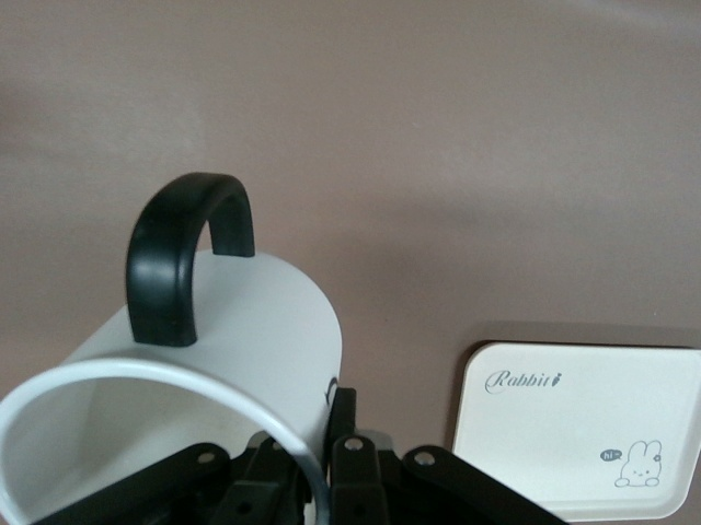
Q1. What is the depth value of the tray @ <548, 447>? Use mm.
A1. 483

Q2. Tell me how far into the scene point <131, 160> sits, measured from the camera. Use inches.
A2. 14.4

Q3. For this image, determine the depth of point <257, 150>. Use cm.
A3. 37.7

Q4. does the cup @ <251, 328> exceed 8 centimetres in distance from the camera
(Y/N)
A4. Y

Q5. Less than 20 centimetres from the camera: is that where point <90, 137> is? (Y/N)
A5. N

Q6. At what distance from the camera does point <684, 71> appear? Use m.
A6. 0.410

